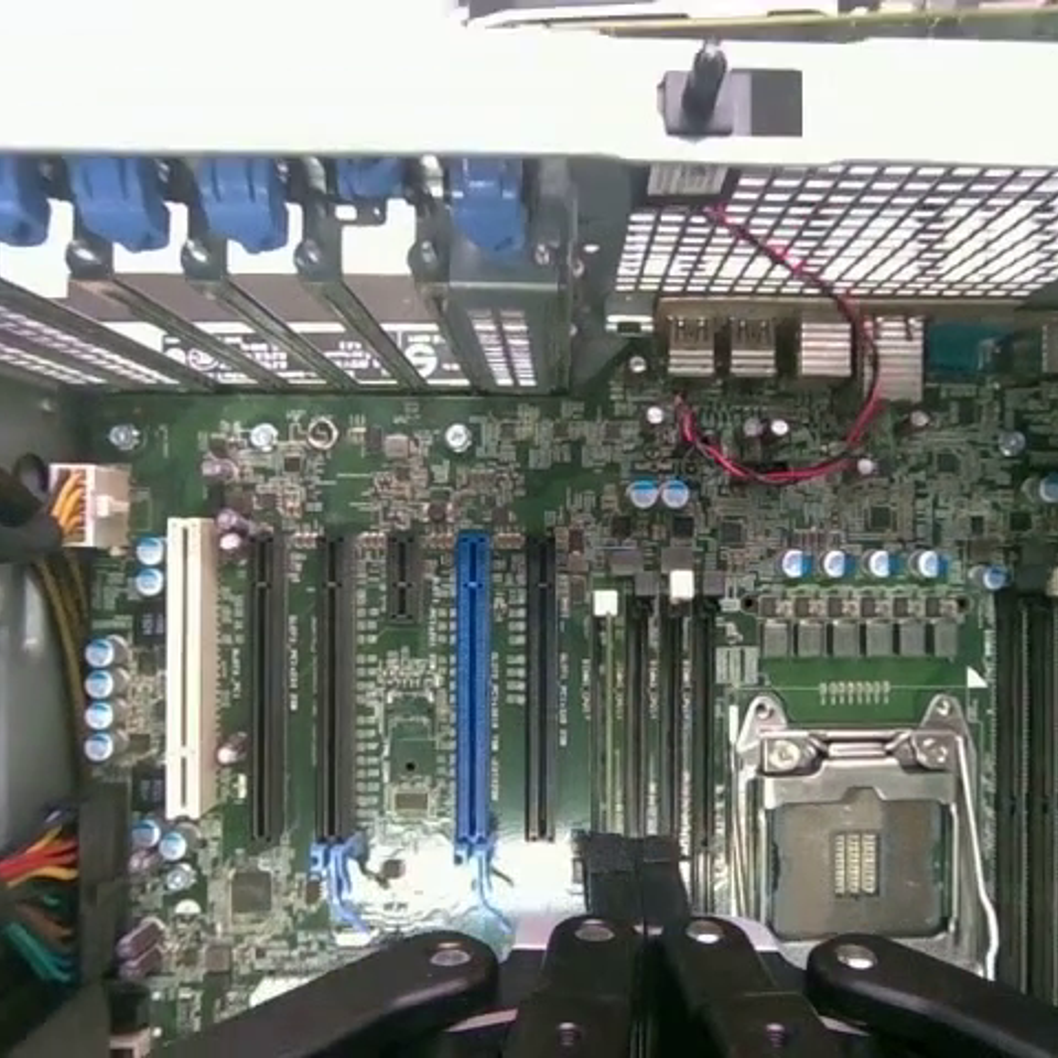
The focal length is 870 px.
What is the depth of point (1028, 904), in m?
0.267
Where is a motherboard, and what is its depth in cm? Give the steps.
Pixel: (441, 638)
Opposite edges: (97, 717), (1006, 646)
Span in pixels = sqrt((1006 - 97)^2 + (717 - 646)^2) = 912 px
Real span: about 27.5 cm
Depth = focal length * real span / span in pixels = 870 * 27.5 / 912 = 26.2 cm
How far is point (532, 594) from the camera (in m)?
0.261
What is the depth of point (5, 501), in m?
0.215
